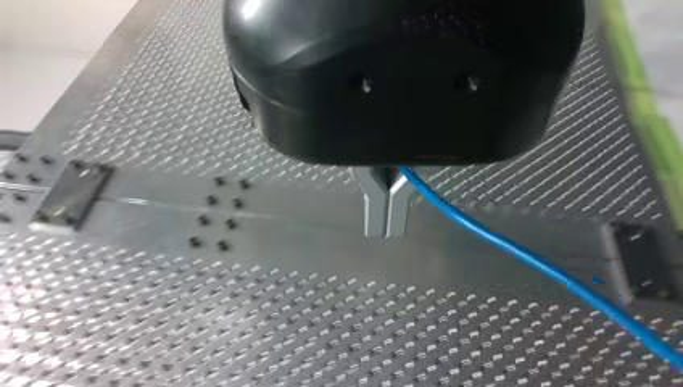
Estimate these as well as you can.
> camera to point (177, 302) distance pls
approximately 47.4 cm
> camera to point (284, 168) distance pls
approximately 59.7 cm
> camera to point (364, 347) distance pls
approximately 45.0 cm
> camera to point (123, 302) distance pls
approximately 47.2 cm
